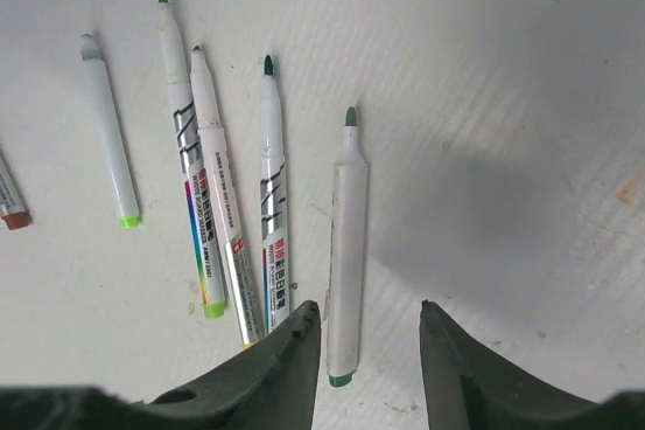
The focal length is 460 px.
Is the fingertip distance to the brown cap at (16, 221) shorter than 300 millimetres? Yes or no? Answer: yes
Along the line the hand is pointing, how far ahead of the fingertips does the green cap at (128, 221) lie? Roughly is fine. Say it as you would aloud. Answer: sixty-two millimetres
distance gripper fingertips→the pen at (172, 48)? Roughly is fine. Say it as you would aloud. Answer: one hundred twenty-eight millimetres
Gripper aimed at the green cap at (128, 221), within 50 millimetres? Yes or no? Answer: no
